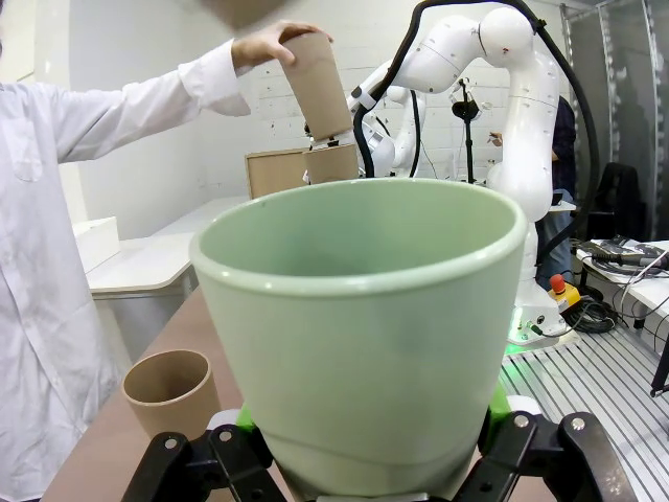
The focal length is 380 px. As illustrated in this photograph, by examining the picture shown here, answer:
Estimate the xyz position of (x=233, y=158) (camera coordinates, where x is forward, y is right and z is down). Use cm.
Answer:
(327.2, -91.9, -90.4)

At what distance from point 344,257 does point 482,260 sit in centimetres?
6.8

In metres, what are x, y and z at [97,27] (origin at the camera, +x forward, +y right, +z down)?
(1.553, -1.342, -1.303)

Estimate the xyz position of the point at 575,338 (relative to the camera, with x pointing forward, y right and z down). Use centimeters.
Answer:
(76.7, 57.5, 19.1)

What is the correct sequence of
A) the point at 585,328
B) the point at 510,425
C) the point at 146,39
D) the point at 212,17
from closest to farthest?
the point at 510,425 → the point at 585,328 → the point at 146,39 → the point at 212,17

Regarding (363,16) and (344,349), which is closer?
(344,349)

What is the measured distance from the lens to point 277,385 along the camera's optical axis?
74 mm

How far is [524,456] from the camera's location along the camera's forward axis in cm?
7.8

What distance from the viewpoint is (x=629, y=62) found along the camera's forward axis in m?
2.125

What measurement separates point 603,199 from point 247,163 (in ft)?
8.065

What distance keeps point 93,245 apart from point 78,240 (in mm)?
89

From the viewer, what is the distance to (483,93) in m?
2.942

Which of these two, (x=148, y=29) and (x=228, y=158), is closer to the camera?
(x=148, y=29)

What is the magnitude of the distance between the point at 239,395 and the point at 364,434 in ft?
1.630

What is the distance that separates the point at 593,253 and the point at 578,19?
319.7 cm

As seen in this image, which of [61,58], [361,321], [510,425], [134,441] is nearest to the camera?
[361,321]

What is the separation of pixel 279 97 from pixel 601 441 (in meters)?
3.475

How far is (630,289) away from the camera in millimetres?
748

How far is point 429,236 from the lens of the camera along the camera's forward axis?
11.7 centimetres

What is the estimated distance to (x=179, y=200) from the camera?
2743 millimetres

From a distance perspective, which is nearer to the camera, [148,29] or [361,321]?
[361,321]

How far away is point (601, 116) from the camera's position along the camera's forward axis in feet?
8.699

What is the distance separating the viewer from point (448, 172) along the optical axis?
2.895 metres
